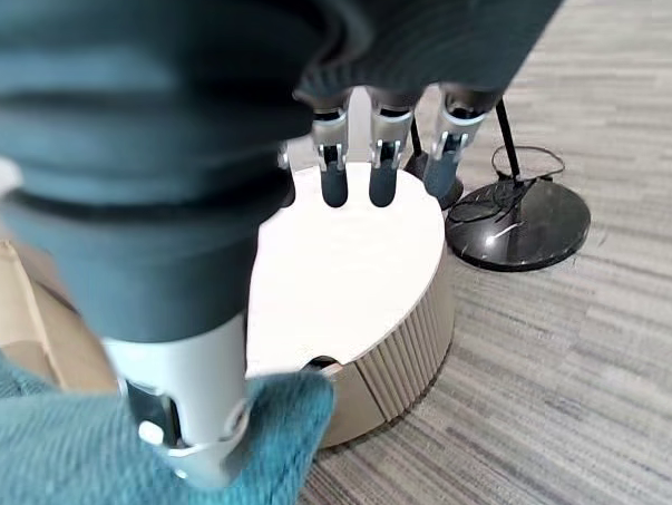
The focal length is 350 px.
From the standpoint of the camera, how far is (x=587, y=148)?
109.4cm

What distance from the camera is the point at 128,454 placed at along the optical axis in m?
0.113

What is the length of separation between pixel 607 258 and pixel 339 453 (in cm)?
72.5

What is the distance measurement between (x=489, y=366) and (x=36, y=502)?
749 millimetres

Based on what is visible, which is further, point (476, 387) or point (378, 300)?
point (476, 387)

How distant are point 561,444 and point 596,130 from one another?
3.189 feet

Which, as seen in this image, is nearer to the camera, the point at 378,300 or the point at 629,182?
the point at 378,300

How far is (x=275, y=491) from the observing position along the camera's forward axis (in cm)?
9.7

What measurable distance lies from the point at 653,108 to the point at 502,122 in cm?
65.6

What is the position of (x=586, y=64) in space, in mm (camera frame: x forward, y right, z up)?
(1452, 962, 723)

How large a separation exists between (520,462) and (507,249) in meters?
0.467

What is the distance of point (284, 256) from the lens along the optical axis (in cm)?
65.9

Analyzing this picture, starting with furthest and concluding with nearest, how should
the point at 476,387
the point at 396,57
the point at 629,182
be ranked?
the point at 629,182
the point at 476,387
the point at 396,57

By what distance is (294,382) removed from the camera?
123 mm

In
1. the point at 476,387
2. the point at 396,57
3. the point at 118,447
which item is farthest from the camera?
the point at 476,387

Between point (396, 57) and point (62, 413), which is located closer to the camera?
point (396, 57)

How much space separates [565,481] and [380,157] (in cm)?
65.6

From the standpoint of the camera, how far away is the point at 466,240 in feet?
3.022

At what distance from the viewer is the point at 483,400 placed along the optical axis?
66.9cm

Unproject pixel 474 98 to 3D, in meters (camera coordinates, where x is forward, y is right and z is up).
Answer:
(0.113, 0.042, 0.047)

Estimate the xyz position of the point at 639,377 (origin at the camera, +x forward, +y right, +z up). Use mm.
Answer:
(641, 535, -222)

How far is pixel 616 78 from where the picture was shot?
4.322 ft

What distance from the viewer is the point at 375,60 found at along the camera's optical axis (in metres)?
0.067
